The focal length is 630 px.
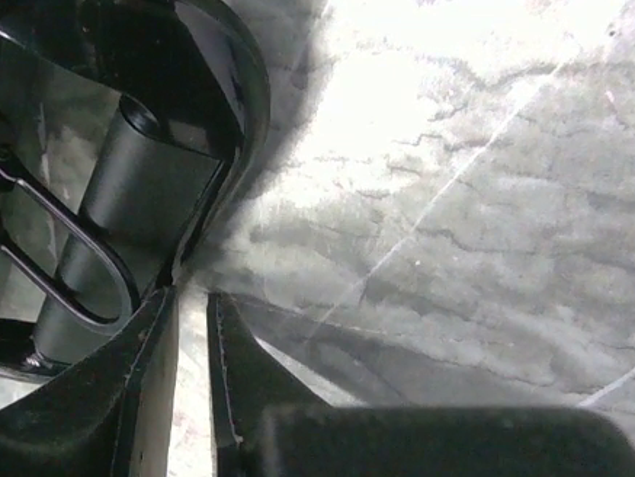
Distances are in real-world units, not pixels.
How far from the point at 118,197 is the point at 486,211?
0.220 ft

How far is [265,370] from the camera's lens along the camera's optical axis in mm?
94

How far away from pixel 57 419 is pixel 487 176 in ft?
0.241

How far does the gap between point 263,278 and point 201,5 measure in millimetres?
64

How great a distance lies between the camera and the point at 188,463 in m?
0.191

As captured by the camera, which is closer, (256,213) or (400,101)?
(400,101)

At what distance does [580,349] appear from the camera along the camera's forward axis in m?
0.109

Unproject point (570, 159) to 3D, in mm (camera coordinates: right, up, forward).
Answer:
(36, 12, 97)

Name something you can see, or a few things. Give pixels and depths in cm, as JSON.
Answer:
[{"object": "carrying handle", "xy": [147, 176], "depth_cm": 11.5}]

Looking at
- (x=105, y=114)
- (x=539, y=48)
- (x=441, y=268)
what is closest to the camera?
(x=539, y=48)

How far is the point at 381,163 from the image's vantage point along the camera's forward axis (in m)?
0.114

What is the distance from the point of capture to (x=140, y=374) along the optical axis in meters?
0.089

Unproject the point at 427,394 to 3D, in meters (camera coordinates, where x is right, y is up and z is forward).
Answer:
(0.021, -0.031, 0.130)

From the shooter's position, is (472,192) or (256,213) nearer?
(472,192)

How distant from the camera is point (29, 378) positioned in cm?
17.0

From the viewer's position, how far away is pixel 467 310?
11.7 centimetres

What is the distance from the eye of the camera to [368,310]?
129mm
